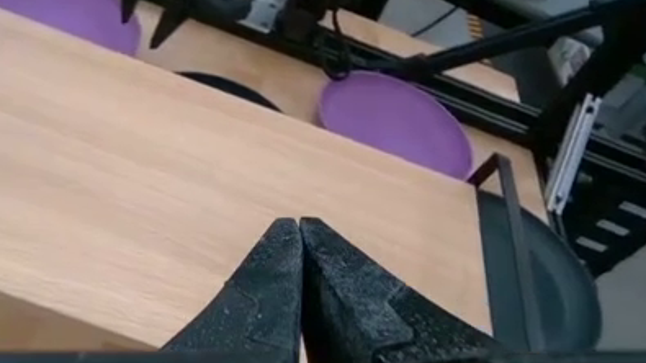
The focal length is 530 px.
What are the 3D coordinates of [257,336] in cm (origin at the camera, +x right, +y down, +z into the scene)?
(-0.8, 1.8, 6.1)

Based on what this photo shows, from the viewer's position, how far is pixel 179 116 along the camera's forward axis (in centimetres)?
34.5

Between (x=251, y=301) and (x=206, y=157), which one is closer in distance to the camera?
(x=251, y=301)

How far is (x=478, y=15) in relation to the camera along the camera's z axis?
0.966 metres

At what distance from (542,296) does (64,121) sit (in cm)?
48.6

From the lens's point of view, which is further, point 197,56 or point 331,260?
point 197,56

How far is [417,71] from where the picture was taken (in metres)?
0.706

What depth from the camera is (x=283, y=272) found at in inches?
3.11

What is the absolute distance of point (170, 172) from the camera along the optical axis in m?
0.312

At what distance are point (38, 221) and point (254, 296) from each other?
0.233 meters

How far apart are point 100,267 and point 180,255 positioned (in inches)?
1.66

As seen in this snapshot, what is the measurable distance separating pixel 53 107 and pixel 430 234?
256 mm

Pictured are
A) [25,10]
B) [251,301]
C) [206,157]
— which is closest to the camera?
[251,301]

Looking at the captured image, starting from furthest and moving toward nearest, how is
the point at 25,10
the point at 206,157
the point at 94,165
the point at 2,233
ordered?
the point at 25,10, the point at 206,157, the point at 94,165, the point at 2,233

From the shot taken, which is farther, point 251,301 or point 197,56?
point 197,56

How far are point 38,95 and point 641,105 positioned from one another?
260.3cm

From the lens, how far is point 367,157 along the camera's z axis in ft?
1.277

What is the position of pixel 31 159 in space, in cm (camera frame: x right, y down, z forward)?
(-16.5, -1.2, 28.0)

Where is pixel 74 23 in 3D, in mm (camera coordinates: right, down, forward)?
(-287, -182, 572)

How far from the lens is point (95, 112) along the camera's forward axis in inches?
12.61

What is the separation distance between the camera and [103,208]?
0.279 metres

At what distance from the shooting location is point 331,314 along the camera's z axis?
78 mm

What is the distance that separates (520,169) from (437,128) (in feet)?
0.409
